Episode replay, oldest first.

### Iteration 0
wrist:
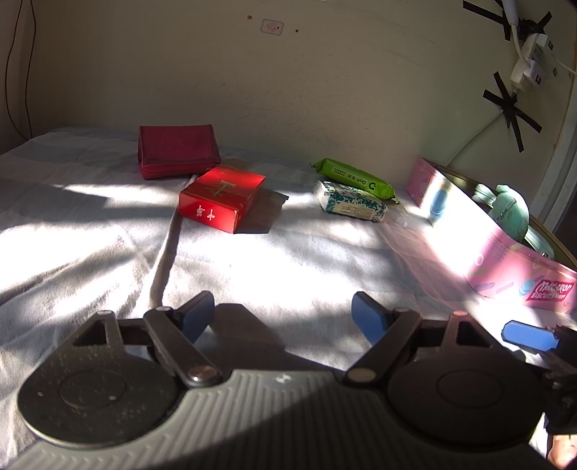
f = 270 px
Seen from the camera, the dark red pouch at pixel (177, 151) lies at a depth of eleven inches.
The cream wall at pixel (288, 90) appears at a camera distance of sixteen inches.
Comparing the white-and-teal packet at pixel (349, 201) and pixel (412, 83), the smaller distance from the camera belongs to the white-and-teal packet at pixel (349, 201).

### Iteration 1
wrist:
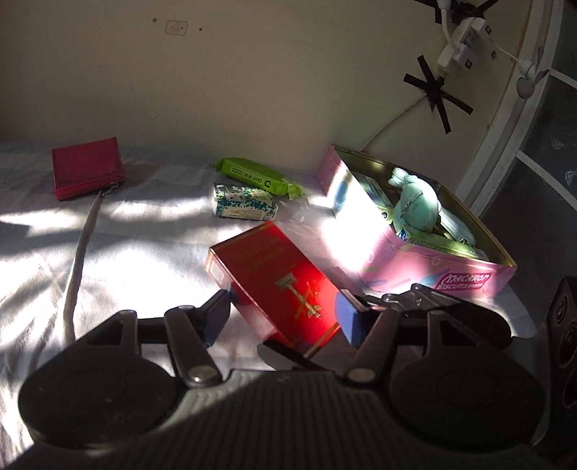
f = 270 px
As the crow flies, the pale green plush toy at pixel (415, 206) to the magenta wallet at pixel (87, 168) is seventeen inches.
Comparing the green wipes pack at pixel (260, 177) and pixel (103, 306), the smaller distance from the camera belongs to pixel (103, 306).
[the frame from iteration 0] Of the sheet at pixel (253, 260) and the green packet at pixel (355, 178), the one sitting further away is the green packet.
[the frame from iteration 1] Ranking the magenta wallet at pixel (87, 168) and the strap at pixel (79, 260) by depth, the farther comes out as the magenta wallet.
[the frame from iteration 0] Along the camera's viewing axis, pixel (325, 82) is fifteen inches out.
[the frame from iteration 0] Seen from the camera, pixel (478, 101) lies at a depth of fifteen inches.
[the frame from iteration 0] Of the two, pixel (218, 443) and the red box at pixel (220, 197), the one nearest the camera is pixel (218, 443).
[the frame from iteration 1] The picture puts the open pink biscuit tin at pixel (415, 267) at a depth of eleven inches.
